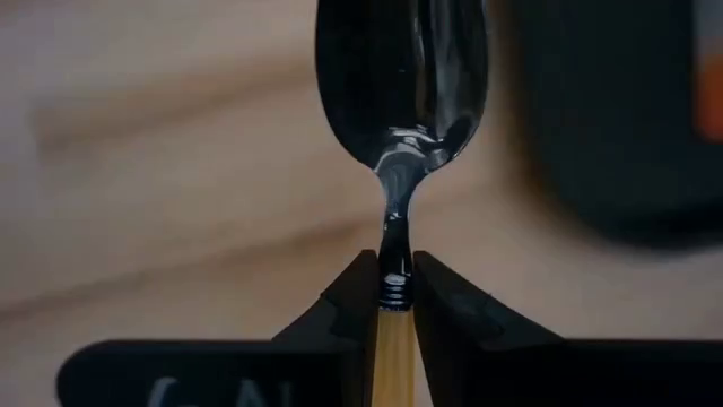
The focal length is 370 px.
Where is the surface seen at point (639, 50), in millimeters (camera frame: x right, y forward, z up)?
(150, 196, 85)

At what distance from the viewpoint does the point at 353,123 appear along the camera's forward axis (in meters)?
0.10

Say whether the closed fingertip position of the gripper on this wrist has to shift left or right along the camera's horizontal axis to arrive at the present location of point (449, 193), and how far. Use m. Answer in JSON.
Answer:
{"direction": "right", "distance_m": 0.033}

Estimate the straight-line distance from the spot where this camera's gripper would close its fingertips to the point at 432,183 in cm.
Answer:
8.6

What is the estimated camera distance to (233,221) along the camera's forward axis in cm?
17.6

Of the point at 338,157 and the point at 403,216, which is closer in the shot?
the point at 403,216

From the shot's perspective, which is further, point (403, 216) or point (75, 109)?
point (75, 109)

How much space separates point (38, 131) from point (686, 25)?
334 millimetres

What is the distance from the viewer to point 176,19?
17.1 centimetres

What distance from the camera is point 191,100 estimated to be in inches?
6.80

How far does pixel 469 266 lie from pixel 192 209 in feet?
0.46

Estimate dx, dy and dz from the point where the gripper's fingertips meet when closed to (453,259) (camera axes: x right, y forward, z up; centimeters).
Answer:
(3.6, 7.8, -0.8)

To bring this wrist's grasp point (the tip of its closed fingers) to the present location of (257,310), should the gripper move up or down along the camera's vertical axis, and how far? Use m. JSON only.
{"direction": "down", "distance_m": 0.031}

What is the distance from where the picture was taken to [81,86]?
0.548 feet

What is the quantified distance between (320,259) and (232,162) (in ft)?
0.21

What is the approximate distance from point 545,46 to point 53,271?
0.27 metres

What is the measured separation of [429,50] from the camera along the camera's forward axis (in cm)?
9.8

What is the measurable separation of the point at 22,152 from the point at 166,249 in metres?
0.08

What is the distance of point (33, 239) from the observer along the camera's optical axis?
16.6 cm

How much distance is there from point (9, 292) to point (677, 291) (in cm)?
33.8

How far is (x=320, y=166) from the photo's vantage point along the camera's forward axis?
18.0cm

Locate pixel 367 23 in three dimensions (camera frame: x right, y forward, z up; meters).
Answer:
(0.001, 0.097, 0.049)

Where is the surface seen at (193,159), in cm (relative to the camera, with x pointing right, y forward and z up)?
(-8.1, 17.3, 2.2)

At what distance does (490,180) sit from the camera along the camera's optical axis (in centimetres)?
18.9
